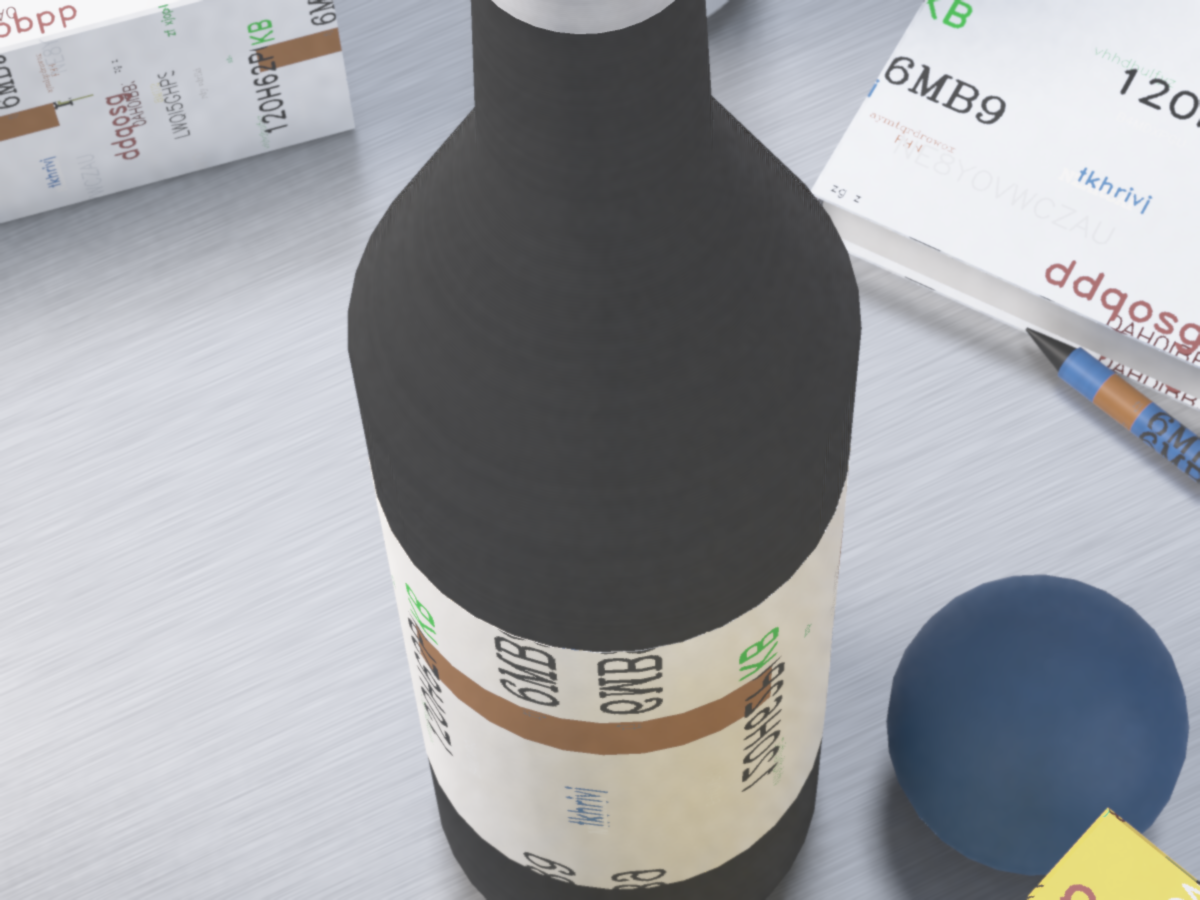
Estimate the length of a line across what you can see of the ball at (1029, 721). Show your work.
Real span ≈ 5.6 cm
Edges: (897, 779), (1173, 660)
Span in the image = sqrt((1173 - 897)^2 + (779 - 660)^2) = 301 px
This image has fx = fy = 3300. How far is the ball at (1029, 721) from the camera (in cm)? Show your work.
Depth = focal length * real span / span in the image = 3300 * 5.6 / 301 = 61.4 cm
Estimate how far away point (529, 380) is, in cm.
45.2
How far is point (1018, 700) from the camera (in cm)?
59.9
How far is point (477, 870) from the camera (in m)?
0.631
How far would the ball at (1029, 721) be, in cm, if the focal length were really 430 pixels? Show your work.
Depth = focal length * real span / span in the image = 430 * 5.6 / 301 = 8.0 cm
